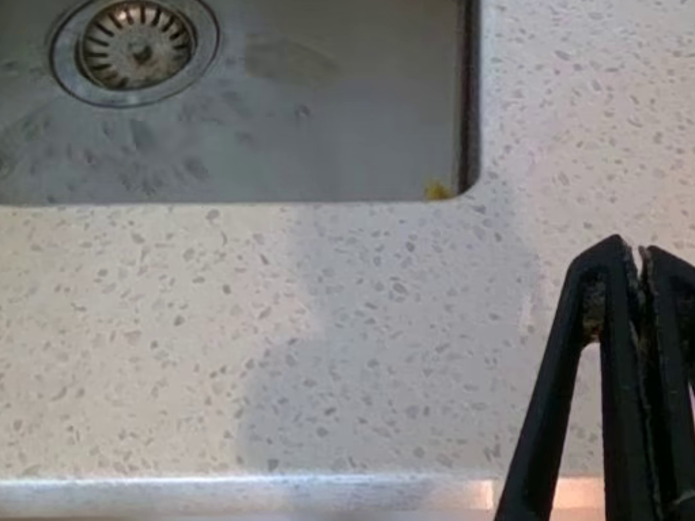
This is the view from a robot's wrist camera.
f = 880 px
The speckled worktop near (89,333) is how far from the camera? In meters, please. ~0.326 m
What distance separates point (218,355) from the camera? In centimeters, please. ~31.3 cm
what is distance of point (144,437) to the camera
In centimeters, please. ~30.4 cm
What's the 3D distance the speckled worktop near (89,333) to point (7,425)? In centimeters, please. ~3.8 cm
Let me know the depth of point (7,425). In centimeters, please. ~31.5 cm
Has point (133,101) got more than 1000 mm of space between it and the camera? no
